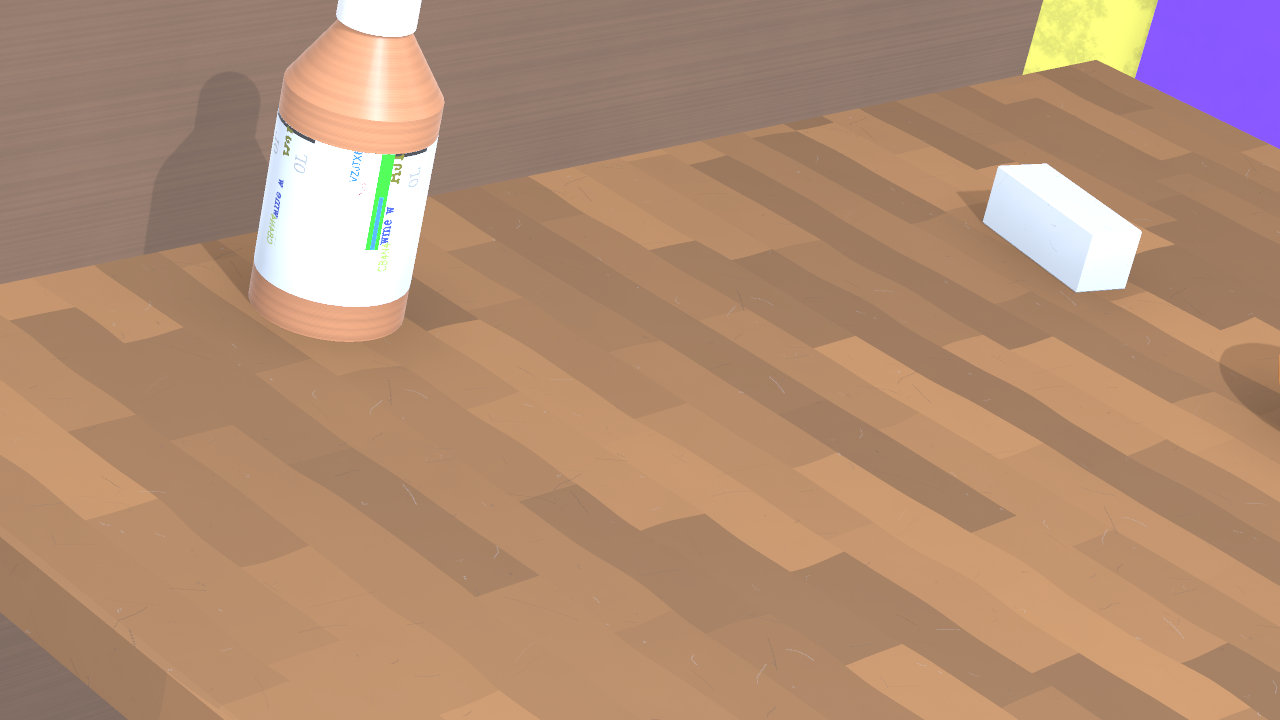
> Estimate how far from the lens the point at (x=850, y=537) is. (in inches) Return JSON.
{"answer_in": 42.4}
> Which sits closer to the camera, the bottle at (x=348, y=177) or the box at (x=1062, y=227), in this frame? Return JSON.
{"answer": "bottle"}
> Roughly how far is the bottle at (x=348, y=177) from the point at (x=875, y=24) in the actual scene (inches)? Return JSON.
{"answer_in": 19.9}
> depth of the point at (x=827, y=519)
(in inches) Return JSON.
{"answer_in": 42.7}
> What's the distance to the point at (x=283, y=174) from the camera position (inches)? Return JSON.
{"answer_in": 43.8}
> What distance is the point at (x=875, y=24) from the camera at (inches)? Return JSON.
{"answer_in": 60.6}
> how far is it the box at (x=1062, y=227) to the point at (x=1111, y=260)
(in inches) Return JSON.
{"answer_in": 1.0}
